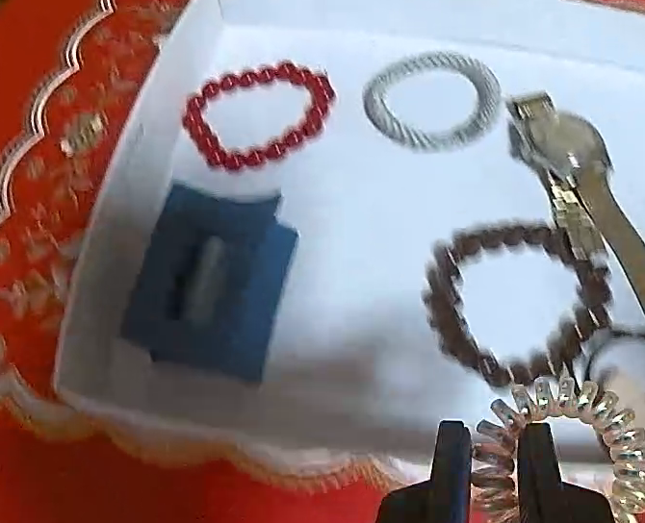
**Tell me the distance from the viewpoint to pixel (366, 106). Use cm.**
I'd estimate 26.2 cm.

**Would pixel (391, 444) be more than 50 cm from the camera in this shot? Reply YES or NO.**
NO.

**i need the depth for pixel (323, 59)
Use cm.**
I'd say 28.0 cm.

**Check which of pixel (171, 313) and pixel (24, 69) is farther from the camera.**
Pixel (24, 69), it's more distant.

